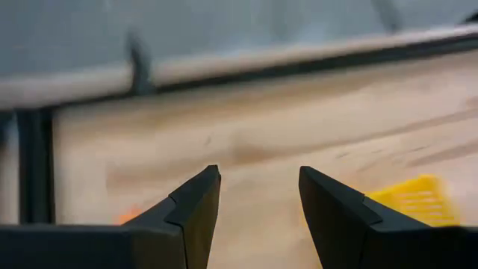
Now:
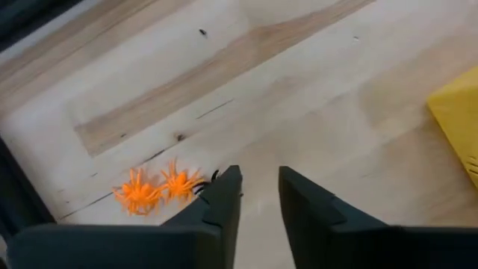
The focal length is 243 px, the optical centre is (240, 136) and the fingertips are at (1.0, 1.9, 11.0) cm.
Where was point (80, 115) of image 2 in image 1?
[116, 160]
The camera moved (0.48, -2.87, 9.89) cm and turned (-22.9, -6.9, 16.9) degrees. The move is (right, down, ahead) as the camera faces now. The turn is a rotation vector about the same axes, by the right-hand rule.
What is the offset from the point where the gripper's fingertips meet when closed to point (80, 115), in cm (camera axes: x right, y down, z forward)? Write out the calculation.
Same point in image 1: (116, 160)
Lens distortion: small
Without the rotation = (116, 160) rotated by (22.9, 6.9, -16.9) degrees = (147, 94)
Parallax in x = 147 − 80 = 67 px
Pixels from centre = 147 − 240 = -93 px
Depth = (focal length × move right − pixels from centre × move ahead) / parallax = (243 × 0.48 − (-93) × 9.89) / 67 = (116.64 − (-919.77)) / 67 = 1036.41 / 67 = 15.5 cm
Right of the camera ≈ -10.4 cm
Down from the camera ≈ -1.4 cm
From the fingertips = (right, down, depth) − fingertips = (-10.4, -1.4, 15.5) − (1.0, 1.9, 11.0) = (-11.4, -3.3, 4.5) cm
Would closing now pinch that exact spot? no
